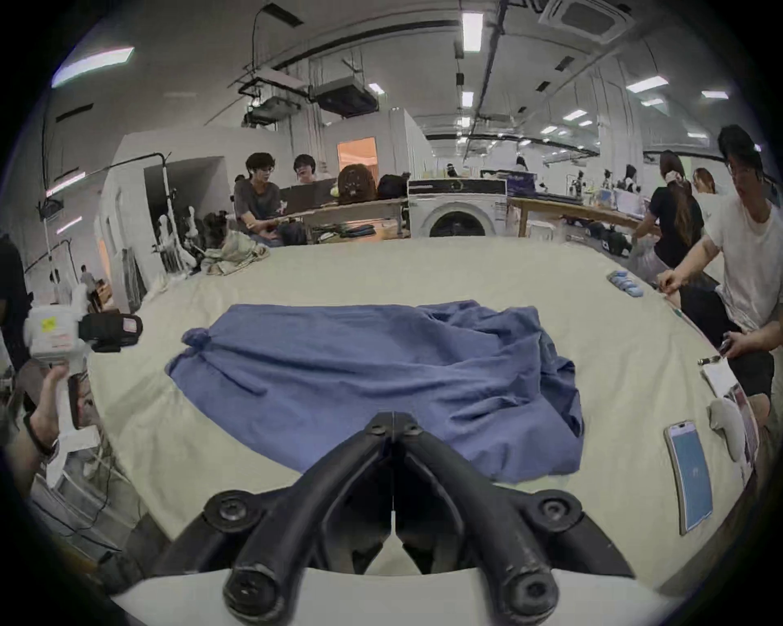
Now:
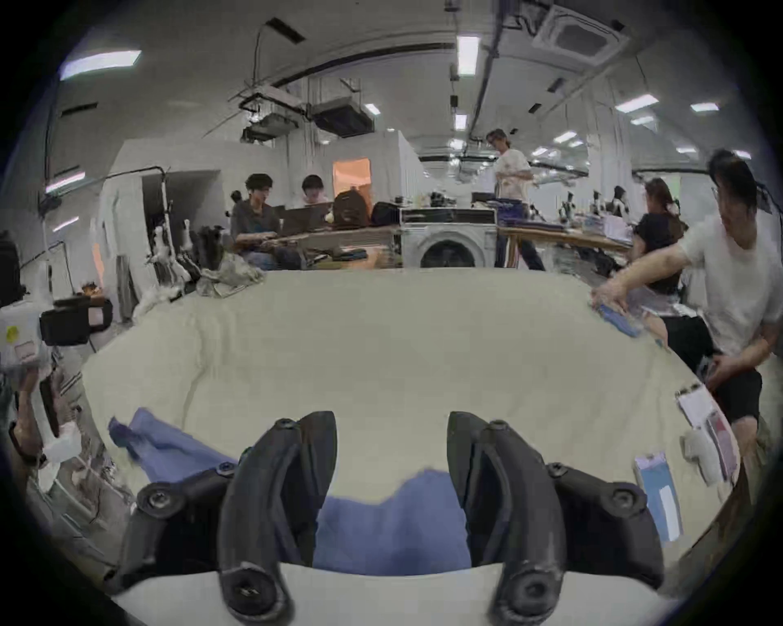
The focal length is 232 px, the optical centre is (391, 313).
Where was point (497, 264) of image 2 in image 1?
[508, 234]
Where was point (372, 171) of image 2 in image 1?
[378, 150]
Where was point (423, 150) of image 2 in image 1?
[430, 129]
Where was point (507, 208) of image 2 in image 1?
[517, 181]
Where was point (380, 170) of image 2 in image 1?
[386, 150]
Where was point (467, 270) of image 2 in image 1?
[477, 239]
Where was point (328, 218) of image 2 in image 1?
[333, 192]
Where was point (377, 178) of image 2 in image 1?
[383, 157]
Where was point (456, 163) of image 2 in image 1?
[464, 141]
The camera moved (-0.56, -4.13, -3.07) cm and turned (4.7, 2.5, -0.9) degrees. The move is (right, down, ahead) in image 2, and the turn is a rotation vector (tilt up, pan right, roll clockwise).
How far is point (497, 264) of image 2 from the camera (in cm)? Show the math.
Same point in image 1: (508, 234)
Lens distortion: too large to triangulate
Depth ~ 134.3 cm
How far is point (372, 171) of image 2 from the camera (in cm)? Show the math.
Same point in image 1: (378, 150)
Lens distortion: too large to triangulate
Depth ~ 546.5 cm
